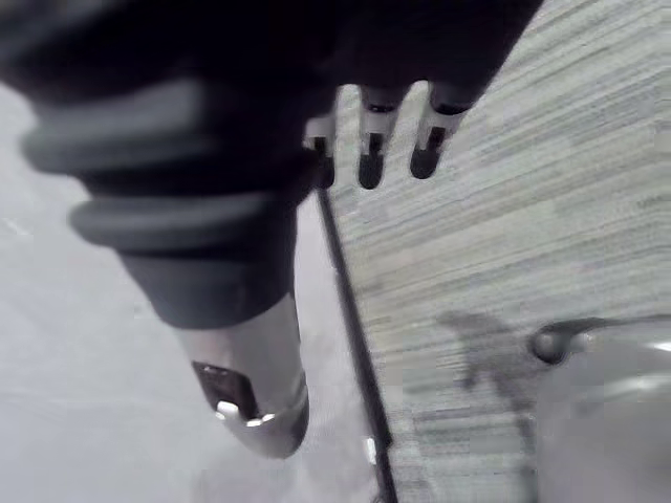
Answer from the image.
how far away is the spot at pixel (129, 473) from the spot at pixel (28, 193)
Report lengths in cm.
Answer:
27.6
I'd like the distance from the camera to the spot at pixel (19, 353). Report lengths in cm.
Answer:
25.0
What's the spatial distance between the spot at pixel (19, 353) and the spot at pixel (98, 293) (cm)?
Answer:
8.0
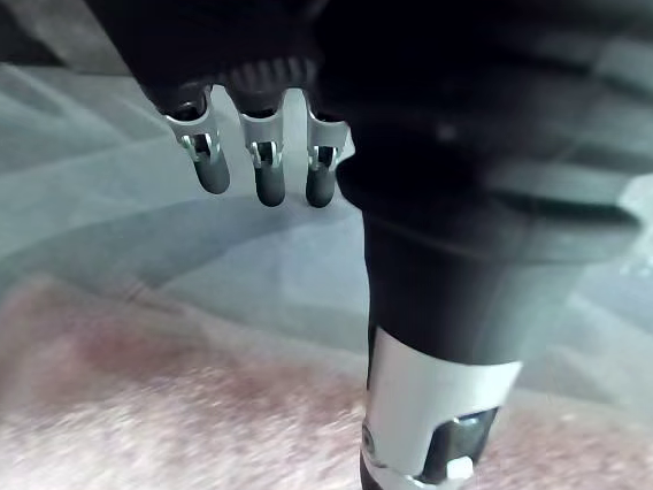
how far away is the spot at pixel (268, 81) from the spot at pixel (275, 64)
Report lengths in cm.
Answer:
0.6
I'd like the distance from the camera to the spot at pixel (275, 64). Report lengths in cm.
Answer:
6.3
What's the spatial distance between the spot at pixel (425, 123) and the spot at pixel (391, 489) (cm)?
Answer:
7.7
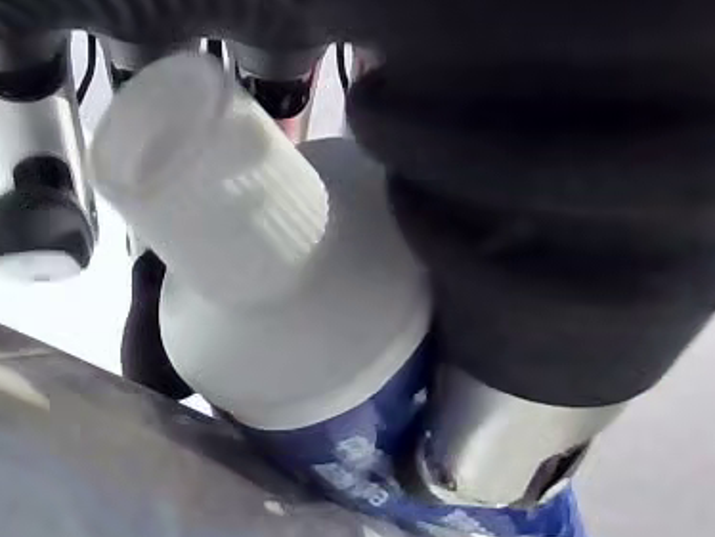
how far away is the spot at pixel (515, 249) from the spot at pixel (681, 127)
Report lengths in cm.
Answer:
1.9
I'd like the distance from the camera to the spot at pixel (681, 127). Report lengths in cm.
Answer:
5.0
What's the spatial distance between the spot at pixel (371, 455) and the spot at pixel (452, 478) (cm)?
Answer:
1.7
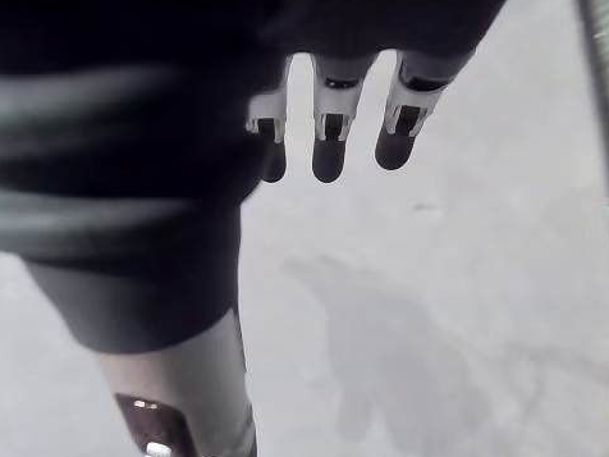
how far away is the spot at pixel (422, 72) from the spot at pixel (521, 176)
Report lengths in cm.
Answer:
52.0
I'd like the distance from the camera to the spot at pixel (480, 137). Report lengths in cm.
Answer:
54.0
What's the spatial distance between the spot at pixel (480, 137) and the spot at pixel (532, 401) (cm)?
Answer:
33.7
